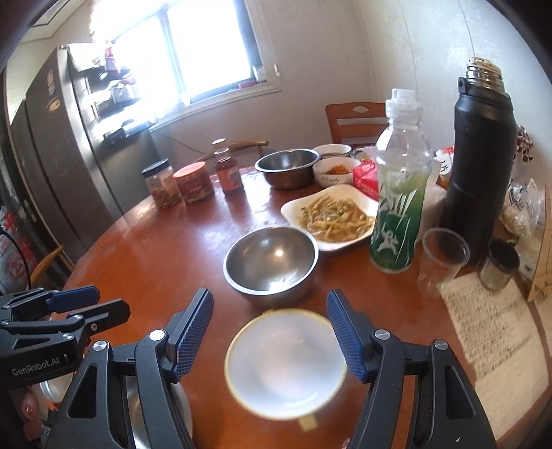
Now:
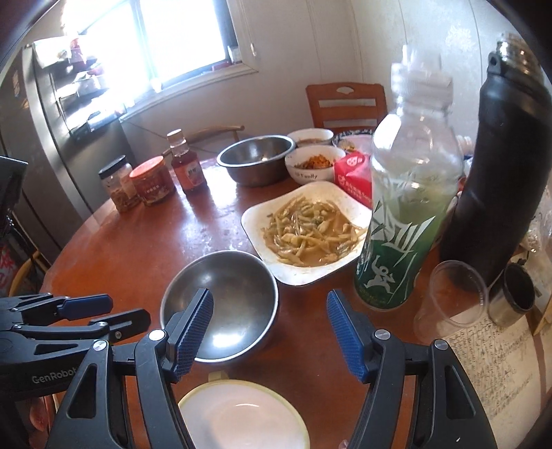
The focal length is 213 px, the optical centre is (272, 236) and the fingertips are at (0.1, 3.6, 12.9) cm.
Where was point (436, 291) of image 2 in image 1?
[431, 254]
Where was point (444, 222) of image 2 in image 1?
[438, 208]
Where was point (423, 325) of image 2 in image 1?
[425, 285]
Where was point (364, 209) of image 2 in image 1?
[375, 203]
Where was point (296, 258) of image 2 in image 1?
[325, 236]
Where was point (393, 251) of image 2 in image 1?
[394, 217]
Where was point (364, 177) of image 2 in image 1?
[375, 178]
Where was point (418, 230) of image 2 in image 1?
[408, 198]
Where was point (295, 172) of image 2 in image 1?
[321, 177]
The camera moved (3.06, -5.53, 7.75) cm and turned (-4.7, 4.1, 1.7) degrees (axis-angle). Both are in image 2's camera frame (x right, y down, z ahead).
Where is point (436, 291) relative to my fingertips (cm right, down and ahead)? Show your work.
Same point in image 1: (431, 254)
Lens distortion: too large to triangulate
Depth ~ 14.6 cm
Right of the camera ~ 14.9 cm
Down from the camera ~ 5.0 cm
Offset = (right, down, depth) - fingertips = (14.9, 5.0, 14.6) - (0.1, 3.6, 12.9) = (14.8, 1.4, 1.7) cm
Would the fingertips close on that exact spot? no
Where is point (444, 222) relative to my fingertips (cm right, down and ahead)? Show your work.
Same point in image 1: (438, 208)
Lens distortion: too large to triangulate
Depth ~ 19.4 cm
Right of the camera ~ 20.7 cm
Down from the camera ~ -1.7 cm
Offset = (right, down, depth) - fingertips = (20.7, -1.7, 19.4) - (0.1, 3.6, 12.9) = (20.6, -5.3, 6.5) cm
Would the fingertips close on that exact spot? no
